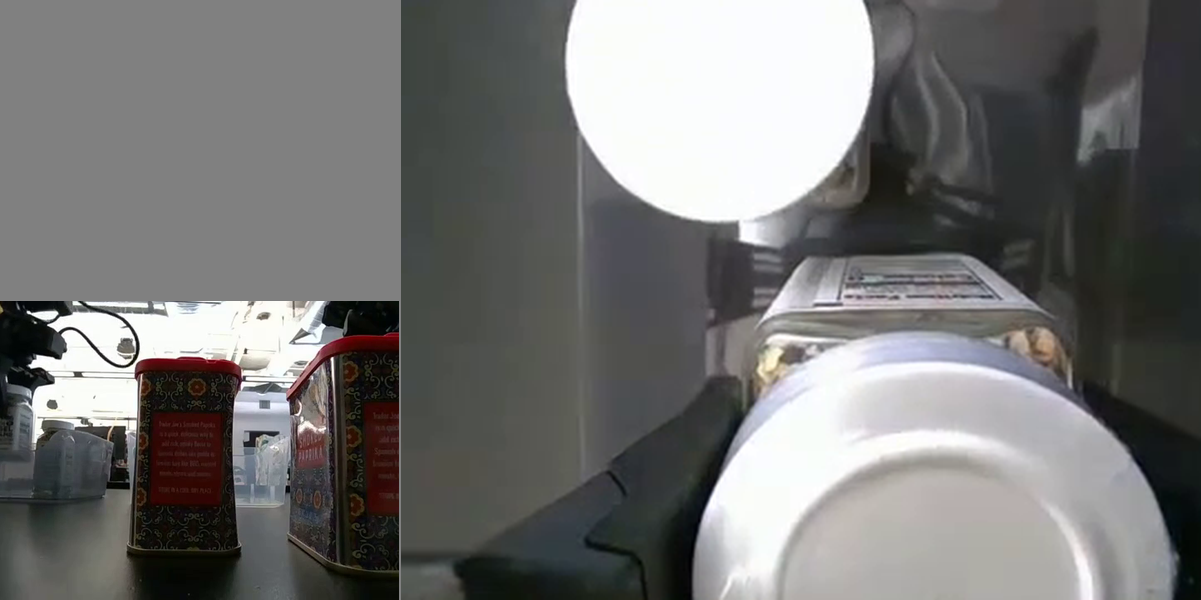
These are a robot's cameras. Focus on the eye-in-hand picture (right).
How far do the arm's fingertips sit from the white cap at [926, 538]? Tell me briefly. Close to 1.7 inches.
